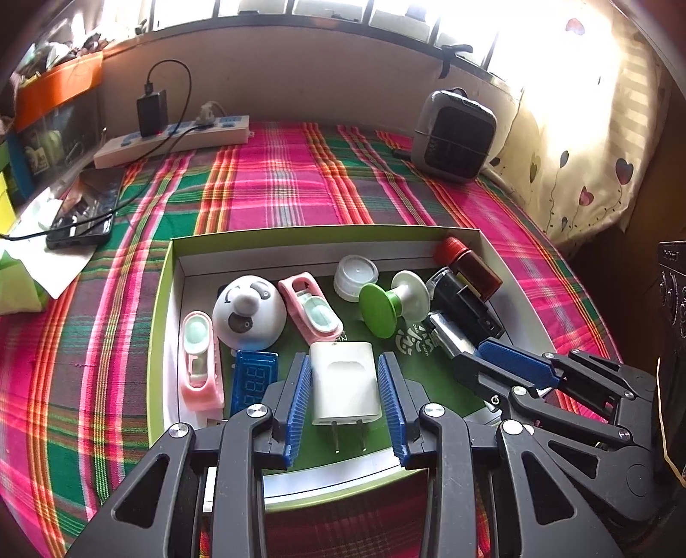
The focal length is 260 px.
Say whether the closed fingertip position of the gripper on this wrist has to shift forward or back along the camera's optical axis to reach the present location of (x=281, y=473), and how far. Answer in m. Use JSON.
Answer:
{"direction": "back", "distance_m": 0.028}

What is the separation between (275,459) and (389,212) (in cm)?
24.2

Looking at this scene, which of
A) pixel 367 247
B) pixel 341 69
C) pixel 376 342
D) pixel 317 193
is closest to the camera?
pixel 376 342

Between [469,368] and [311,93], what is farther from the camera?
[311,93]

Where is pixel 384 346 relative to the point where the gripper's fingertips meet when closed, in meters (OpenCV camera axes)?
(0.026, -0.001, 0.029)

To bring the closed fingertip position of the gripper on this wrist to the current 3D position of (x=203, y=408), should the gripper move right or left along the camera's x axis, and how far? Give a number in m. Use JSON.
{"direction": "left", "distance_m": 0.064}

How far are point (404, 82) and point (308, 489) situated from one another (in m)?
0.593

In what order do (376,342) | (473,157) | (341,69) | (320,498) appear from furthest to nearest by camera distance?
1. (341,69)
2. (473,157)
3. (376,342)
4. (320,498)

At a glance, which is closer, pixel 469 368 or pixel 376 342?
pixel 469 368

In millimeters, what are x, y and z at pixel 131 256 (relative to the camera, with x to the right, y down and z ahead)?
(-168, -28, 160)

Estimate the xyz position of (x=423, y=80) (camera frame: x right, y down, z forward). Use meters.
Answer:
(0.162, -0.419, 0.383)

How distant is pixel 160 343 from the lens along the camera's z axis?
0.346 ft

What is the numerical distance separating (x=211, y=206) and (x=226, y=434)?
0.207 m

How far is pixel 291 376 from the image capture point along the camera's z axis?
98 millimetres

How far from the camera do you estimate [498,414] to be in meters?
0.141

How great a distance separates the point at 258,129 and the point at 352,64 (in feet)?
0.711

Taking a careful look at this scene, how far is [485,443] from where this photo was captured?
6.2 centimetres

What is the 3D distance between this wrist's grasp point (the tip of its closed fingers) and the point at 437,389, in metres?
0.066

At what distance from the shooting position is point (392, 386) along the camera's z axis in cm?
9.3

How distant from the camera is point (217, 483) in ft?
0.155

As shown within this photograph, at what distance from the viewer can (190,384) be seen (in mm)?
101

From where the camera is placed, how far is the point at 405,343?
16.3 centimetres

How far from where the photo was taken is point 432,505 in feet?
0.148

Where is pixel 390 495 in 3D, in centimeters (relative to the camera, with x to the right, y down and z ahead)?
(2.5, 10.6, 10.5)

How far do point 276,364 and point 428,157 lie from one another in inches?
13.37

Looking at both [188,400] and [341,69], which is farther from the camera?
[341,69]

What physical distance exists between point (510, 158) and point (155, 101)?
0.704 metres
